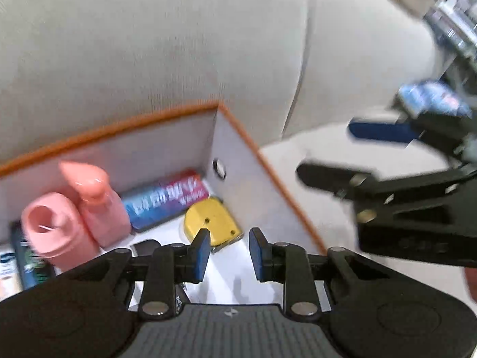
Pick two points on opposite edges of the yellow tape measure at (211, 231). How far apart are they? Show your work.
True size: about 5.3 cm
Endpoints: (194, 203), (222, 247)
Size in pixels = sqrt((222 - 194)^2 + (247 - 203)^2) = 52 px
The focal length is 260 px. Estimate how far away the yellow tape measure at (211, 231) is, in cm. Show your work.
Distance from the camera = focal length * true size / size in pixels = 260 * 5.3 / 52 = 26.5 cm
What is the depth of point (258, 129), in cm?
39.4
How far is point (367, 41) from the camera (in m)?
0.405
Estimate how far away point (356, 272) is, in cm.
8.1
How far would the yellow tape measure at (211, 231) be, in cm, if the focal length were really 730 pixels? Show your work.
Distance from the camera = focal length * true size / size in pixels = 730 * 5.3 / 52 = 74.4 cm
